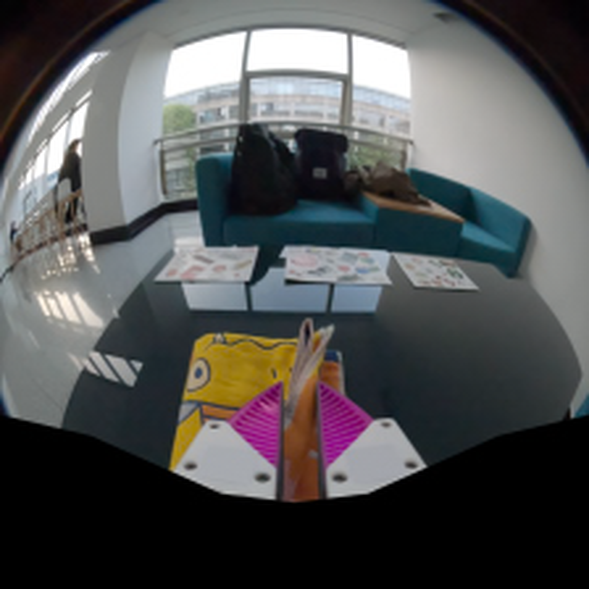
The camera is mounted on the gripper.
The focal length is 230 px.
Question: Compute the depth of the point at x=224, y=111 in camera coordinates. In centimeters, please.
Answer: about 202.6 centimeters

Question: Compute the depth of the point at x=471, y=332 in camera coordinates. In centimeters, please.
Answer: about 31.1 centimeters

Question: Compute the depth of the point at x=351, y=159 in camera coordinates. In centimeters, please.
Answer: about 236.5 centimeters

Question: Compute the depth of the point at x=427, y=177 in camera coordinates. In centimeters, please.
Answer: about 122.2 centimeters

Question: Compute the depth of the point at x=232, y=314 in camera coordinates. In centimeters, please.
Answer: about 34.2 centimeters

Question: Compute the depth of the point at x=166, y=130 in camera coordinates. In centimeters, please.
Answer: about 204.8 centimeters

